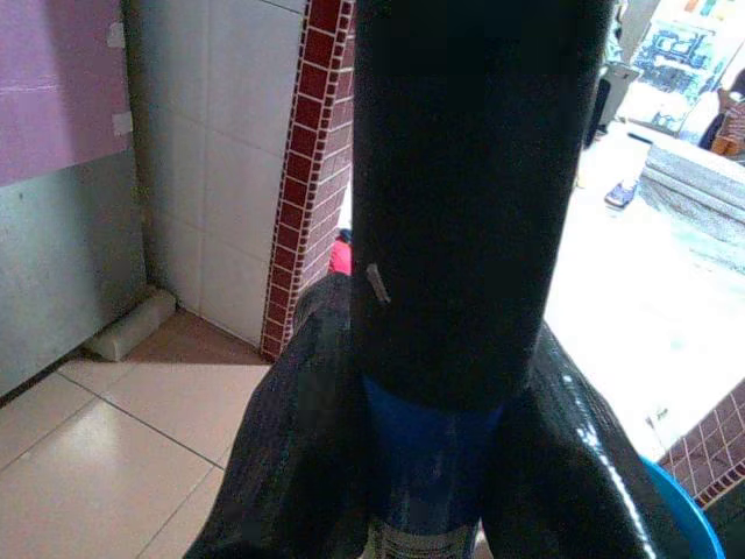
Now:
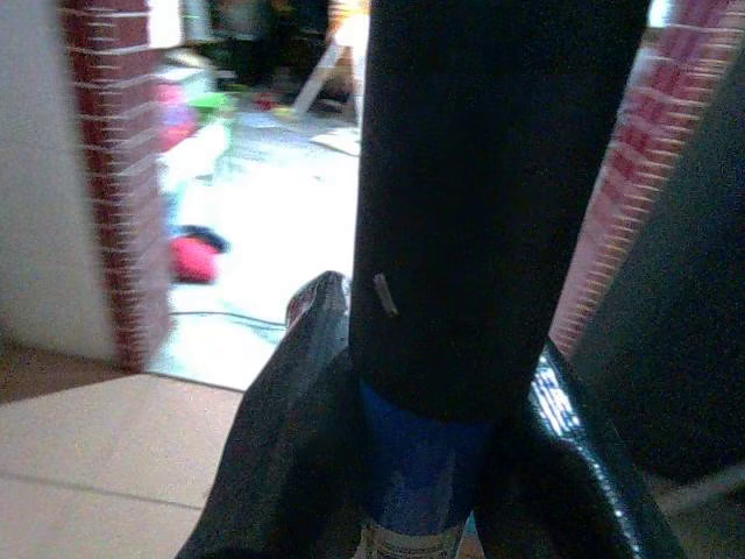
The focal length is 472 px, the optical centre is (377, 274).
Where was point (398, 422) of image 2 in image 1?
on the gripper
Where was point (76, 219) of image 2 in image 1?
[266, 215]
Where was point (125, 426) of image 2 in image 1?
hidden
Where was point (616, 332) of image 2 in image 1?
out of view
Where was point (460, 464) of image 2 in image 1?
on the gripper
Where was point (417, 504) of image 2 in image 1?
on the gripper
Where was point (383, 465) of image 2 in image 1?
on the gripper
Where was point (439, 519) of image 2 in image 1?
on the gripper
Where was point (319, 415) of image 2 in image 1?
on the gripper
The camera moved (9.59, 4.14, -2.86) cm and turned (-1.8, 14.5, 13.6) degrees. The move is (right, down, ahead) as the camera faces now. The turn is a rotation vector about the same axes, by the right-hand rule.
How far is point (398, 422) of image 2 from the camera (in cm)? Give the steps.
Match in image 1: it moves with the camera, so can't triangulate
Depth ≈ 6.0 cm
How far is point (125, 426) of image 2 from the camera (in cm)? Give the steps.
Match in image 1: hidden, so can't triangulate
Depth ≈ 95.1 cm
